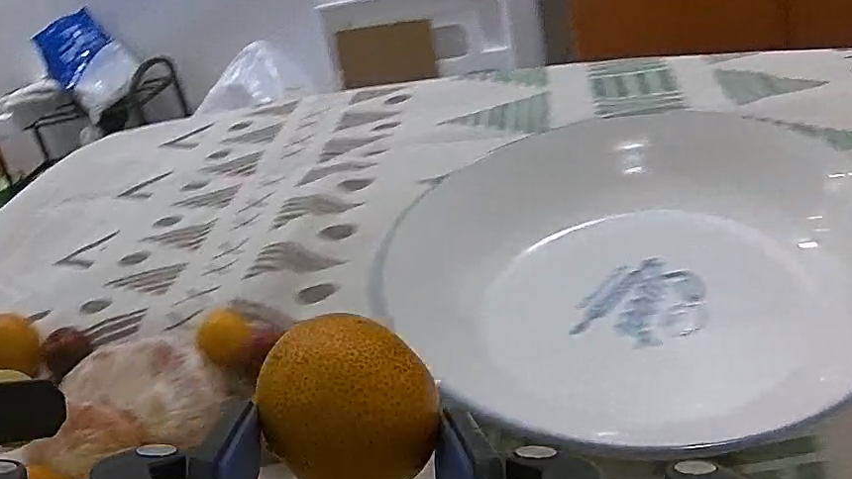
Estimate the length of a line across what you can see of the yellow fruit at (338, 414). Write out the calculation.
Real size ≈ 3.0 cm
Opposite edges: (288, 465), (407, 346)
Size in pixels = √((407 - 288)² + (465 - 346)²) = 168 px
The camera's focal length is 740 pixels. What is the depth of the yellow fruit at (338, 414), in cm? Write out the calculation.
Distance from the camera = focal length · real size / size in pixels = 740 · 3.0 / 168 = 13.2 cm
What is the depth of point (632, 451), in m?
0.18
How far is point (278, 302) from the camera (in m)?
0.34
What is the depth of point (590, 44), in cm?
63.1
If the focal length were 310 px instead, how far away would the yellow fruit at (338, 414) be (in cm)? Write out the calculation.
Distance from the camera = focal length · real size / size in pixels = 310 · 3.0 / 168 = 5.5 cm
